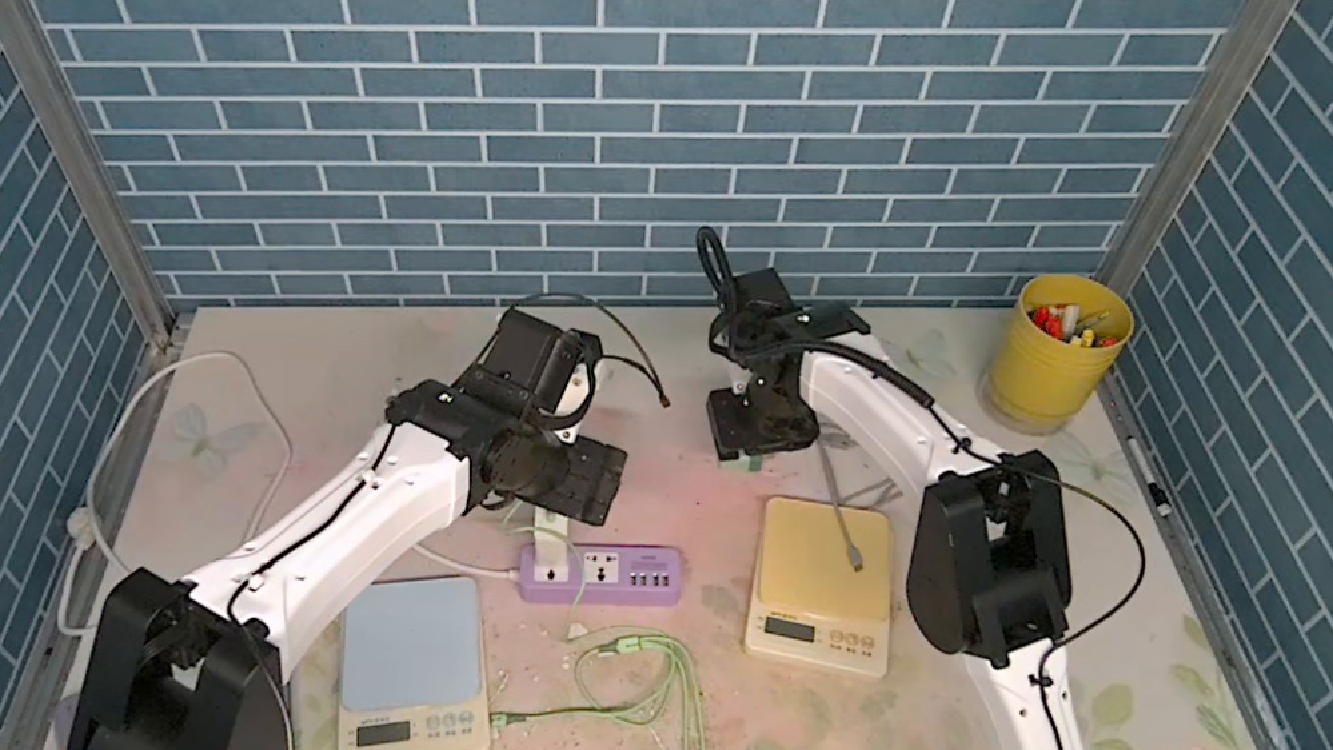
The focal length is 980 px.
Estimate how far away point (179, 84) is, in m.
1.01
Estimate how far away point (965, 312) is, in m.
1.27
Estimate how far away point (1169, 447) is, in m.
1.13
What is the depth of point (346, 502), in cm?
55.2
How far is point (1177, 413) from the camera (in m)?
1.12
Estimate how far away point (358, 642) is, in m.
0.93
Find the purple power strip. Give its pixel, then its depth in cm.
(598, 571), 97.3 cm
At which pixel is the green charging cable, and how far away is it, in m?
(675, 661), 0.932 m
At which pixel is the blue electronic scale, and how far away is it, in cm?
(408, 694), 89.5 cm
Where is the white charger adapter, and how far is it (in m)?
(550, 527), 0.940 m
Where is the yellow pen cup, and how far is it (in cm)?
(1060, 346), 101.9 cm
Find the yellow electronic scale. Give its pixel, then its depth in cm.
(814, 607), 96.2 cm
